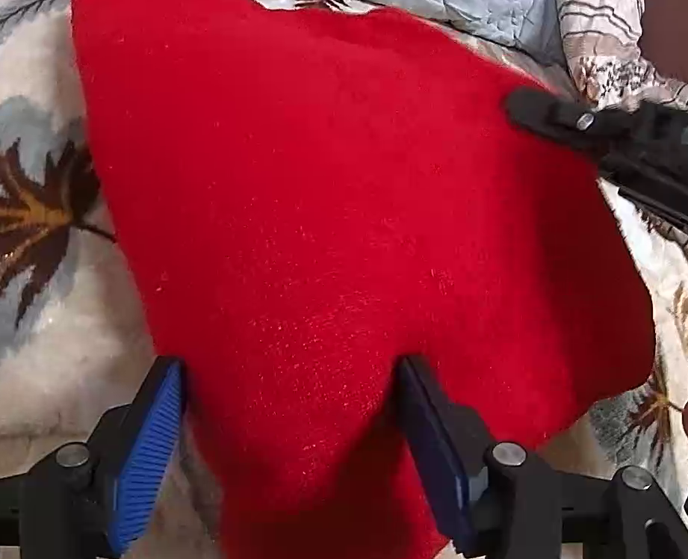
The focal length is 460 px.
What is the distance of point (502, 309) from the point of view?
154mm

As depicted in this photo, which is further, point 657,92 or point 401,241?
point 657,92

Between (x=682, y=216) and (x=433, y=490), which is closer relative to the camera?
(x=433, y=490)

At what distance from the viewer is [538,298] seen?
163 mm

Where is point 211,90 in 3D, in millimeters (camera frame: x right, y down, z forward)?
(-44, -64, 143)

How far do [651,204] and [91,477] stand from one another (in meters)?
0.26

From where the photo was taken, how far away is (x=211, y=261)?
0.12 m

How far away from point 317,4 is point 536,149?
0.25m

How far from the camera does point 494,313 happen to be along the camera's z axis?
0.15 m

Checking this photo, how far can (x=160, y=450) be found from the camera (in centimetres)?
9.1

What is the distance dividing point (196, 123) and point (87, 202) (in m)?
0.07

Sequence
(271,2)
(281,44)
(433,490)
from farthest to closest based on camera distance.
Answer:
(271,2) → (281,44) → (433,490)

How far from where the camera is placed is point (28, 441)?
4.38 inches

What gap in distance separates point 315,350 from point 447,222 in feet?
0.22

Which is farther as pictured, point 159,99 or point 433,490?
point 159,99

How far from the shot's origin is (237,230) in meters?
0.12

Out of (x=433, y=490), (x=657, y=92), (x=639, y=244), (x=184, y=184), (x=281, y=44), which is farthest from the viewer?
(x=657, y=92)

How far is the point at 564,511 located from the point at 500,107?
168 millimetres

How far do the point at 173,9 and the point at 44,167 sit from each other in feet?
0.30

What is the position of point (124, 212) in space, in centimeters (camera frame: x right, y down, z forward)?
(-7.0, -2.1, 13.3)

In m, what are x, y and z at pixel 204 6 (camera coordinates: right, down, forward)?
(-0.062, -0.127, 0.179)

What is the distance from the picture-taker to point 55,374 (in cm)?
12.6

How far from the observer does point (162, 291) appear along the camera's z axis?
0.406 ft
